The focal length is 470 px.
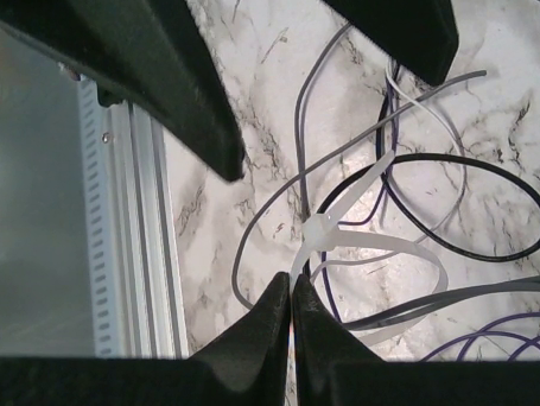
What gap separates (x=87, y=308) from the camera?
427mm

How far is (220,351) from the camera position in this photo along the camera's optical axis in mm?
84

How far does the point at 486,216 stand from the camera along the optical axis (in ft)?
0.69

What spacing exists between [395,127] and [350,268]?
8.0 cm

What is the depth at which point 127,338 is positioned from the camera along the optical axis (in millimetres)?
379

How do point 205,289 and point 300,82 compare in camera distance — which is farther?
point 205,289

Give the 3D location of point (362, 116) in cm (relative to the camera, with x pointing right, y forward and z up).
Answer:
(5.2, 26.1, 4.8)

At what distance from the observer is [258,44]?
0.32 metres

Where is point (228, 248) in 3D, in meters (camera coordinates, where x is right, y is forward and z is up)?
(-0.028, 0.316, -0.031)

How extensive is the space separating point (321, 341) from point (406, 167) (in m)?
0.17

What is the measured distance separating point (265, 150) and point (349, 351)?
0.760 feet

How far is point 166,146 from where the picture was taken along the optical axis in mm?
378

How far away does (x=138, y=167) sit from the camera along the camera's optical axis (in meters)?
0.40

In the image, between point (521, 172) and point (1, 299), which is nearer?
point (521, 172)

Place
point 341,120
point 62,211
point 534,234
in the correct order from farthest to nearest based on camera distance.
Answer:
point 62,211, point 341,120, point 534,234

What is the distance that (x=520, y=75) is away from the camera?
0.21 metres

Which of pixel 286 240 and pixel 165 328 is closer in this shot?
pixel 286 240

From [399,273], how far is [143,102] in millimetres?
175

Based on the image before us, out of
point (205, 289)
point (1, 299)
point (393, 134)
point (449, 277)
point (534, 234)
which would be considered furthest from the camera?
point (1, 299)

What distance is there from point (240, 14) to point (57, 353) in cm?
35.3

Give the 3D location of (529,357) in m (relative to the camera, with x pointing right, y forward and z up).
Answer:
(0.111, 0.188, -0.066)

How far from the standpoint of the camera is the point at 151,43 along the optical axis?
8.0 centimetres

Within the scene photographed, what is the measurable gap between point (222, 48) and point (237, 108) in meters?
0.05
